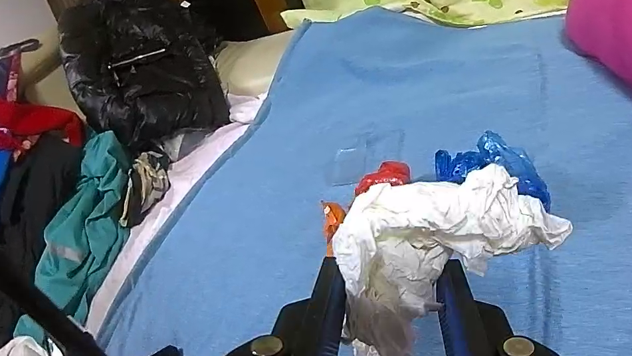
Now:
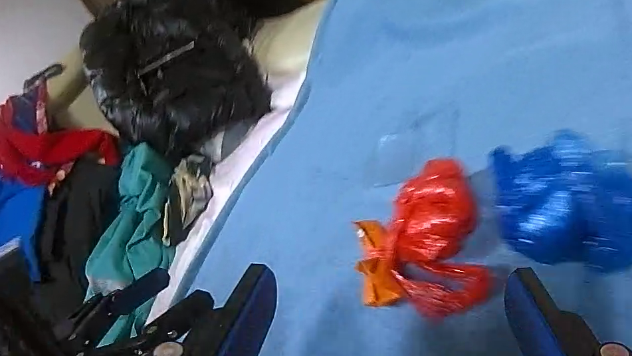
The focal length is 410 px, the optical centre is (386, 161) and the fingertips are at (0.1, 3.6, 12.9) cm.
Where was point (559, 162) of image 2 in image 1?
[484, 156]
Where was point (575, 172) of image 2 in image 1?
[494, 164]
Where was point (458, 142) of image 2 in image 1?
[403, 157]
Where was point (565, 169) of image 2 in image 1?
[488, 162]
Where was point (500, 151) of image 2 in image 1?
[440, 153]
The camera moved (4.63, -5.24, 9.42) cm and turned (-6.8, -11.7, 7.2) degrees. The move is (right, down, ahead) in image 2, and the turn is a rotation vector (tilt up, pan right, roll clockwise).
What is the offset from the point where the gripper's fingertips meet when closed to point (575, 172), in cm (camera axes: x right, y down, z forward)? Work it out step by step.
In image 1: (494, 164)
Lens distortion: significant, but it mostly cancels in the depth
With the camera's turn undone = (494, 164) rotated by (6.8, 11.7, -7.2) degrees = (588, 93)
Parallax in y = 93 - 172 = -79 px
Pixels from centre = 93 - 161 = -68 px
Depth = (focal length × move down - pixels from centre × move ahead) / parallax = (410 × (-5.24) - (-68) × 9.42) / (-79) = (-2148.4 - (-640.56)) / (-79) = -1507.84 / (-79) = 19.1 cm
Right of the camera ≈ 9.5 cm
Down from the camera ≈ 0.6 cm
Offset = (right, down, depth) - fingertips = (9.5, 0.6, 19.1) - (0.1, 3.6, 12.9) = (9.4, -3.0, 6.2) cm
Between the fingers? no
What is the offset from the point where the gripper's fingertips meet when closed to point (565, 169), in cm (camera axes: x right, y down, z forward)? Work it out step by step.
In image 1: (488, 162)
Lens distortion: small
With the camera's turn undone = (488, 162) rotated by (6.8, 11.7, -7.2) degrees = (580, 92)
Parallax in y = 92 - 169 = -77 px
Pixels from centre = 92 - 161 = -69 px
Depth = (focal length × move down - pixels from centre × move ahead) / parallax = (410 × (-5.24) - (-69) × 9.42) / (-77) = (-2148.4 - (-649.98)) / (-77) = -1498.42 / (-77) = 19.5 cm
Right of the camera ≈ 9.2 cm
Down from the camera ≈ 0.4 cm
Offset = (right, down, depth) - fingertips = (9.2, 0.4, 19.5) - (0.1, 3.6, 12.9) = (9.1, -3.2, 6.6) cm
Between the fingers? no
